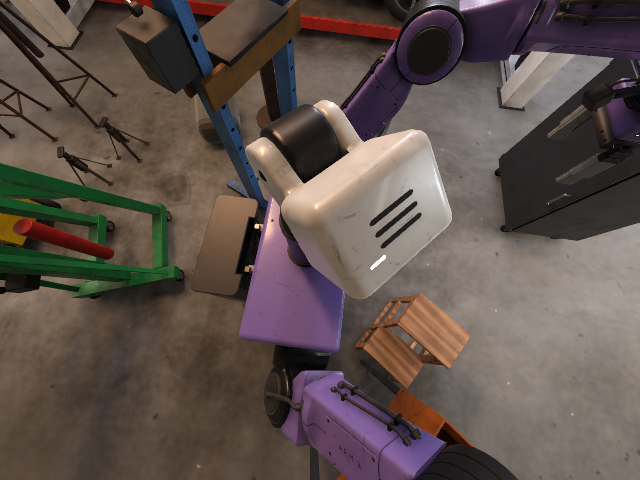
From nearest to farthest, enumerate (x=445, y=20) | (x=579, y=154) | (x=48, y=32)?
(x=445, y=20), (x=579, y=154), (x=48, y=32)

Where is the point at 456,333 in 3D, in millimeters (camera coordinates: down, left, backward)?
(448, -654, -1172)

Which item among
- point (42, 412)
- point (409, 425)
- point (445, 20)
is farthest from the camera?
point (42, 412)

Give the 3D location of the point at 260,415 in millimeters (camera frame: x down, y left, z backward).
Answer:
(1051, 356, -1464)

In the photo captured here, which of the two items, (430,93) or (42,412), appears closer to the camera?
(42,412)

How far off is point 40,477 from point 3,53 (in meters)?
3.472

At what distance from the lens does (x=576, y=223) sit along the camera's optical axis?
5.029ft

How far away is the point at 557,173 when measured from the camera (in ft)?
4.678

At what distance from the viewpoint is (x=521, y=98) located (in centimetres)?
218.9

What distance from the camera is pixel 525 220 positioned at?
1606mm

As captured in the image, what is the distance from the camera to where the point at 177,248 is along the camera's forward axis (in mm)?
1760

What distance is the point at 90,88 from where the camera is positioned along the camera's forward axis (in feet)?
7.156

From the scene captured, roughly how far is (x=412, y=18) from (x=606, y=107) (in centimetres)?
35.0

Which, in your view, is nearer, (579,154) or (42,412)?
(579,154)

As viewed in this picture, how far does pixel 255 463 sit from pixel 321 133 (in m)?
1.857

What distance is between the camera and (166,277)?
1528 mm

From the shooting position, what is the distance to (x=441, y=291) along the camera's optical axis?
1.733 metres

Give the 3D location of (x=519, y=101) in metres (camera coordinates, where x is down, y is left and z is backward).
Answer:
(-1.257, -1.810, -2.218)

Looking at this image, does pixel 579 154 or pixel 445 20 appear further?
pixel 579 154

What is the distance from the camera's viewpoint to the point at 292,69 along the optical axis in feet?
4.211

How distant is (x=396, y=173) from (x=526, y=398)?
2.159 metres

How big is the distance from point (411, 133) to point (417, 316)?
121.5cm

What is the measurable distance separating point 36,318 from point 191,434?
1.265 meters
